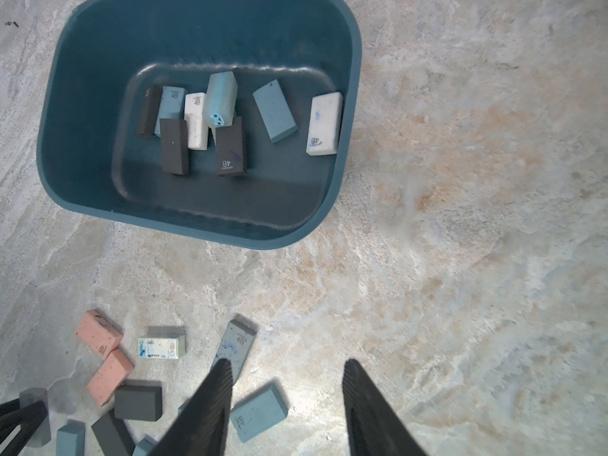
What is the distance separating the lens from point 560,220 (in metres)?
0.192

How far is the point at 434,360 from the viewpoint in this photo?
0.650 ft

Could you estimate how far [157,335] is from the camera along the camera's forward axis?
23.6 cm

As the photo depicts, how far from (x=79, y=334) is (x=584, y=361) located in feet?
1.355

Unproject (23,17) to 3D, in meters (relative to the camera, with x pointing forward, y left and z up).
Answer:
(0.294, 0.346, 0.242)

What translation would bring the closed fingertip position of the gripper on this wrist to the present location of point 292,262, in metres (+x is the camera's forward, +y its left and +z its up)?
(0.125, 0.006, 0.023)

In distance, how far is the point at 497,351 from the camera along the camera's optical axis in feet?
0.631

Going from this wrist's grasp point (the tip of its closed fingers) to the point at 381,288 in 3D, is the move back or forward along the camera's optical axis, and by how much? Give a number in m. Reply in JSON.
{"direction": "forward", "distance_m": 0.112}

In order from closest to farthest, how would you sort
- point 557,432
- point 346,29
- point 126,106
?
point 346,29
point 557,432
point 126,106

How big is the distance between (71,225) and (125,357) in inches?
5.68

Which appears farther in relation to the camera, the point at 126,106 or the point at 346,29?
the point at 126,106

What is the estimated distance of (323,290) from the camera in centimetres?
21.4

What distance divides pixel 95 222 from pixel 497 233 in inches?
14.39

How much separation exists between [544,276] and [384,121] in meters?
0.156

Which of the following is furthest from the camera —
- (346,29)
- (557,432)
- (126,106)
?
(126,106)

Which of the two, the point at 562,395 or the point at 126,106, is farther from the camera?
the point at 126,106

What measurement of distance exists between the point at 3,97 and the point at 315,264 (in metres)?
0.424

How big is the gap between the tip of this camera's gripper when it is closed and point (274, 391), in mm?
137

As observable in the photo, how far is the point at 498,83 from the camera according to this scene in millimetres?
205

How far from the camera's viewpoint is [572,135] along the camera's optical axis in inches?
7.66

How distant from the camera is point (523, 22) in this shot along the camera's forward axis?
8.06 inches

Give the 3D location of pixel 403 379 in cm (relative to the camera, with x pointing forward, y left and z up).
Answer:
(20.0, -7.5, -10.8)

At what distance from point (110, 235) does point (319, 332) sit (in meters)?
0.228

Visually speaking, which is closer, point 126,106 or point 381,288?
point 381,288

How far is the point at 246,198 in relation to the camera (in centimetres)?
22.8

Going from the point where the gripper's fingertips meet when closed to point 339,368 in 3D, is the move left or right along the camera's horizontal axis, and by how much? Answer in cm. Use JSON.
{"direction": "right", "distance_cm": 3.3}

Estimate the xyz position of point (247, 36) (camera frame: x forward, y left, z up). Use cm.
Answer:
(20.6, 4.7, 14.6)
